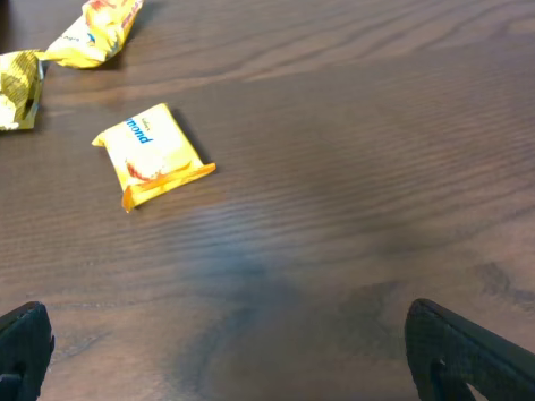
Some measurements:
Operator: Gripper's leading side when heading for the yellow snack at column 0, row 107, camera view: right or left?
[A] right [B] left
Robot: [B]
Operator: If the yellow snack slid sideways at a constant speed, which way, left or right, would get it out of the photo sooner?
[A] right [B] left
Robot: [B]
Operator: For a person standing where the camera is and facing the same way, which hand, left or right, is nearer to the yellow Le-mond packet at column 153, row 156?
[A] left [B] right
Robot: [A]
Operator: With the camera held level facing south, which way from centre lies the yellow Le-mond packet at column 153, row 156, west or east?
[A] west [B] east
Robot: [B]
